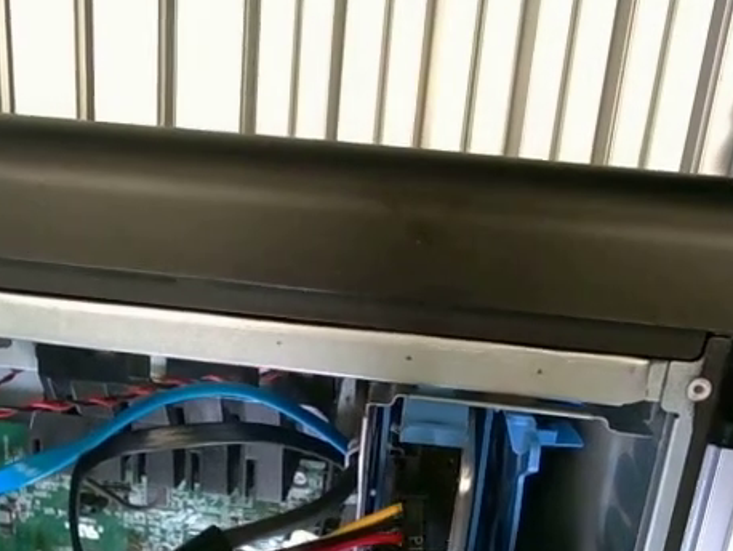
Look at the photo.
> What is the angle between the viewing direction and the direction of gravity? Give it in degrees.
Approximately 11°
